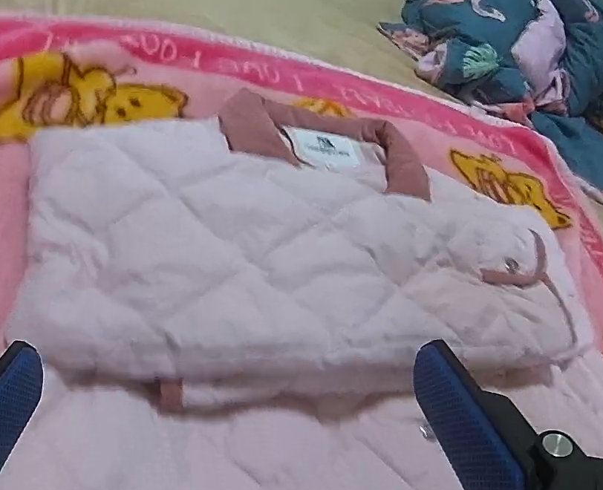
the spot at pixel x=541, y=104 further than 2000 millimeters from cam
No

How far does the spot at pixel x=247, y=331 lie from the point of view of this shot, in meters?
About 0.241 meters

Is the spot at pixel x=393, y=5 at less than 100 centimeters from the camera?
No

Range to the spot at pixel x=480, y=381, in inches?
About 13.1 inches

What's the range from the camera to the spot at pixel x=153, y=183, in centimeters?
About 28.9 centimeters

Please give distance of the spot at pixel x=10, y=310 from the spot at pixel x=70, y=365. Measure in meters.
About 0.078 meters

